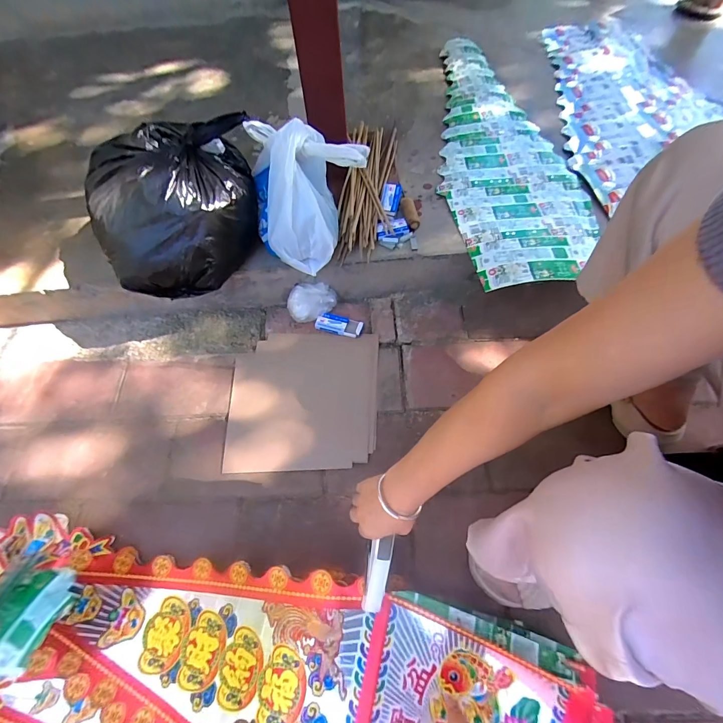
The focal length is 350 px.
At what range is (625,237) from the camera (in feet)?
1.42

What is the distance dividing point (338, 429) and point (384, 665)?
0.35 m

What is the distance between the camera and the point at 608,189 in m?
0.76

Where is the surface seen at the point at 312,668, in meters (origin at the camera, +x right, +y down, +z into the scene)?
(-0.068, 0.425, 0.492)

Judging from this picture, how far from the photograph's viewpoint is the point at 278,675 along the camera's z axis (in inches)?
19.56

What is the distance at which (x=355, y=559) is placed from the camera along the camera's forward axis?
0.58 metres

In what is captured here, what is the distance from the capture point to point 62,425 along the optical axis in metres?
0.71

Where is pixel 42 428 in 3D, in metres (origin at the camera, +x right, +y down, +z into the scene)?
(-0.640, 0.135, 0.712)

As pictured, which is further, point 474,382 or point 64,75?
point 64,75

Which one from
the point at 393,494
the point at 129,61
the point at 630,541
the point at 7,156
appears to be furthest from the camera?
the point at 129,61

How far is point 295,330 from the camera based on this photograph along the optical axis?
788 mm

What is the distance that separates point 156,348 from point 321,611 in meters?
0.62

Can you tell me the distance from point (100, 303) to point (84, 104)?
708 millimetres

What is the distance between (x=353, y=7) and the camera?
1091mm

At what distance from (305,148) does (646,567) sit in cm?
67.2

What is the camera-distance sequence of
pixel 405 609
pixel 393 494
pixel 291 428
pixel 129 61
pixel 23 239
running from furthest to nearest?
1. pixel 129 61
2. pixel 23 239
3. pixel 291 428
4. pixel 405 609
5. pixel 393 494

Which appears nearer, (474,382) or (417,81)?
(474,382)

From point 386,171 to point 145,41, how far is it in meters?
1.08

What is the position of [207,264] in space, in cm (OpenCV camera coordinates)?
(-28.1, -17.7, 64.9)

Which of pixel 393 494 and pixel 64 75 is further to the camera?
pixel 64 75

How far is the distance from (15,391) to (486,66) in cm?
138.6

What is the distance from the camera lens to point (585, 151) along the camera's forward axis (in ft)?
2.68

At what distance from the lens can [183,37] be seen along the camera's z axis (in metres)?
1.12
